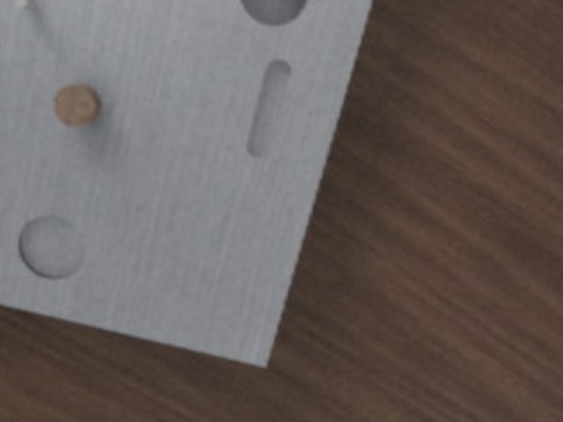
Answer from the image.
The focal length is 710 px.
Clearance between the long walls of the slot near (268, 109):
1 centimeter
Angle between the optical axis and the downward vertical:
12 degrees
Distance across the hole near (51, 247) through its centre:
3 centimeters
